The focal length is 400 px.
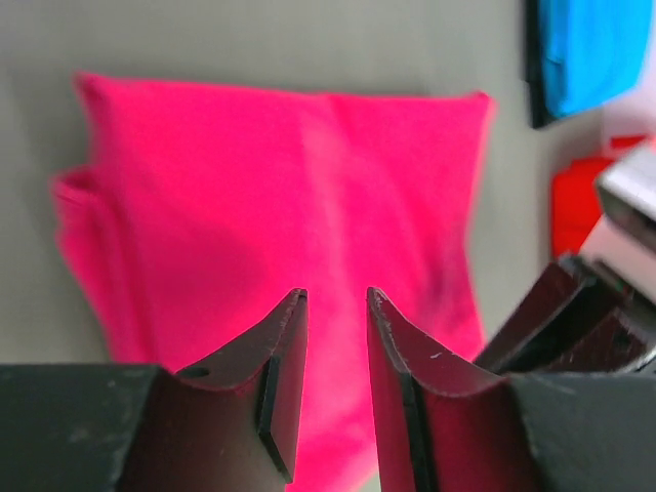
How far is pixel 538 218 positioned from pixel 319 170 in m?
0.346

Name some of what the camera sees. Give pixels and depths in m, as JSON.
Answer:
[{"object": "blue shirt", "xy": [589, 52], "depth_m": 0.381}]

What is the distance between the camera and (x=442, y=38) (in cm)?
27.9

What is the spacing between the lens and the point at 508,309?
16.32 inches

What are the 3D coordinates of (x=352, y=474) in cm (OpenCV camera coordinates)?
(1.0, 12.2, 21.3)

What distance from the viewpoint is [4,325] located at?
0.129 meters

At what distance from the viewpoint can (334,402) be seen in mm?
203

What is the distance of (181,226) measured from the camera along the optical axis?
0.148 m

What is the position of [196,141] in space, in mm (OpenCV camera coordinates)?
(-51, -39, 149)

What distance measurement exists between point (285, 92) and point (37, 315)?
128 millimetres

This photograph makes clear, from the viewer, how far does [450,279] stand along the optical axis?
0.271m

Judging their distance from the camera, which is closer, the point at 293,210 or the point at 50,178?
the point at 50,178

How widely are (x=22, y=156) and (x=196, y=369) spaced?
0.105 m

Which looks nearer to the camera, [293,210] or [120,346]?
[120,346]

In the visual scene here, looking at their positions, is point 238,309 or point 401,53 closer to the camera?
point 238,309

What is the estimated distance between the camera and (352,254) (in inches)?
8.20

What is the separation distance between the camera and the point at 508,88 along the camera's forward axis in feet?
1.177

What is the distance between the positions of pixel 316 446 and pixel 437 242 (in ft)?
0.456
